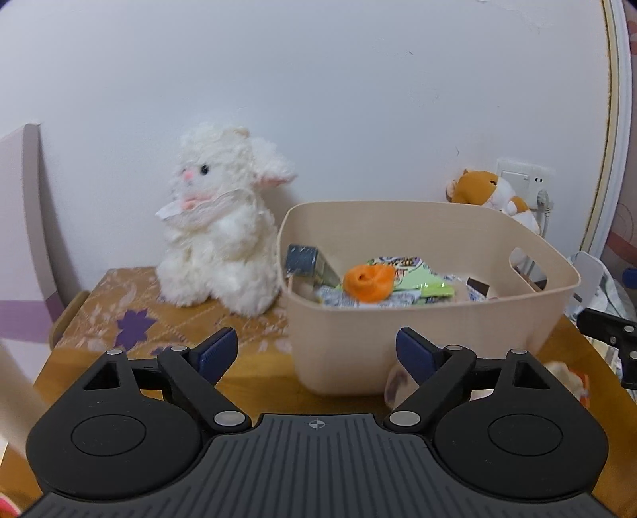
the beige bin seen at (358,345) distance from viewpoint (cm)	21
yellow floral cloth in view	yes
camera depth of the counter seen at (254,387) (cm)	27
